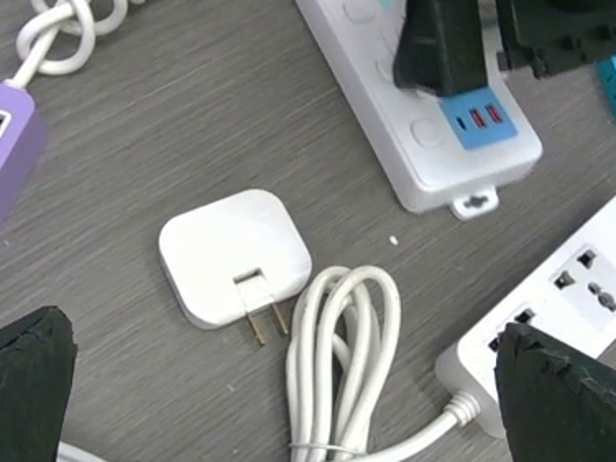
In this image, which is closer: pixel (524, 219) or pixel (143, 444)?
pixel (143, 444)
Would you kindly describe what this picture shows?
A white plug adapter, a bundled white cable and several power strips lie on a grey wood-grain surface, with dark gripper parts visible at the edges.
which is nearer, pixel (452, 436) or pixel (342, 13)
pixel (452, 436)
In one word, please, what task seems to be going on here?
Grasping
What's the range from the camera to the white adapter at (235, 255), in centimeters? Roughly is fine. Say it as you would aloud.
thirty-four centimetres
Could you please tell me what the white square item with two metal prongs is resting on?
It is resting on a grey surface with a wood-grain look.
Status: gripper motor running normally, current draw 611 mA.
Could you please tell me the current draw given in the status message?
The reported current draw is 611 mA.
